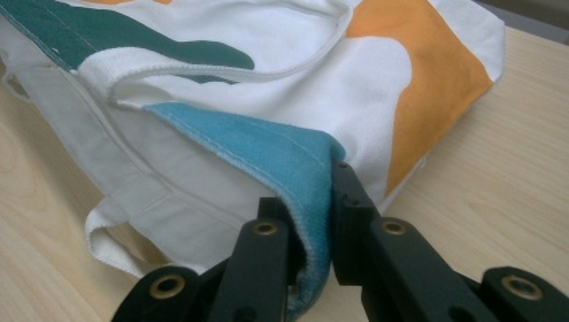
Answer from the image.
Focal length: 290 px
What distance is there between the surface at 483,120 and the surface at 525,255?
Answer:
4.9 in
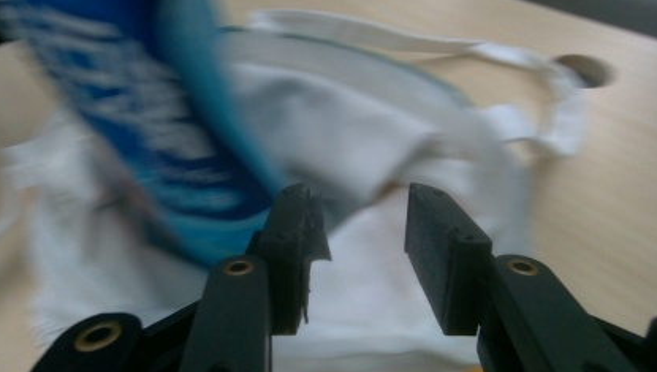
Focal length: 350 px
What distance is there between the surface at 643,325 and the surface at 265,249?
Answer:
9.0 in
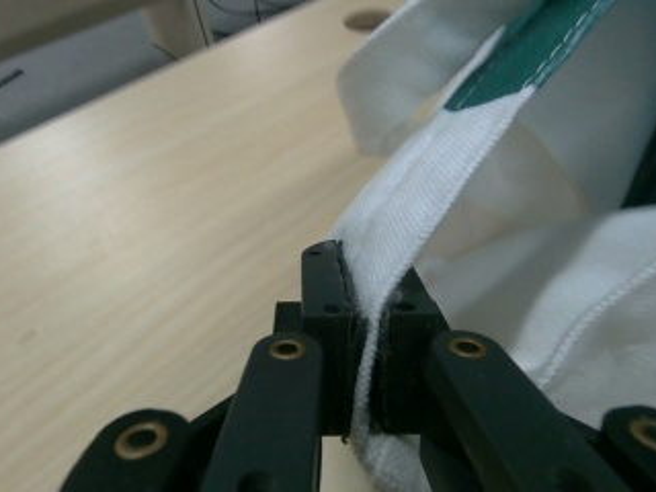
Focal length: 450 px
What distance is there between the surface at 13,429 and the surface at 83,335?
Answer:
2.0 in
